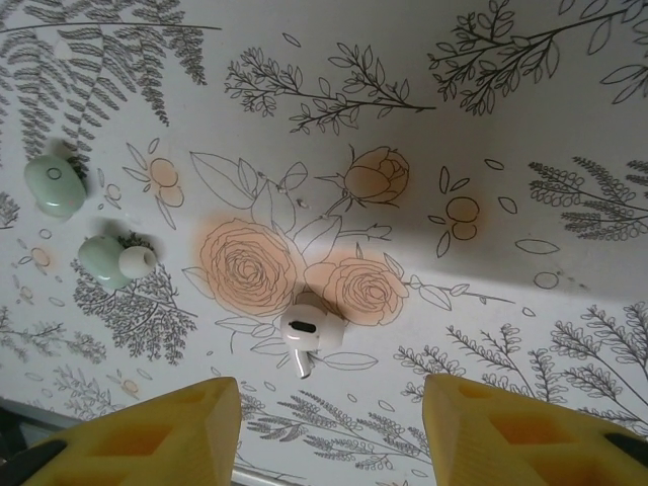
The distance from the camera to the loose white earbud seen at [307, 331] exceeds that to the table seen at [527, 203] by 2.2 cm.
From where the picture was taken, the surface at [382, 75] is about 10.4 cm away.
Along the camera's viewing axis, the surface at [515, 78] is 9.6 cm out.
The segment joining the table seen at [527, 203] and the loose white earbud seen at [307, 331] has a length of 7.6 cm.
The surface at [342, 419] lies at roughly 15.9 cm from the camera.
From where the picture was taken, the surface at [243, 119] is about 11.9 cm away.
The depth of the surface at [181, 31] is 11.3 cm.
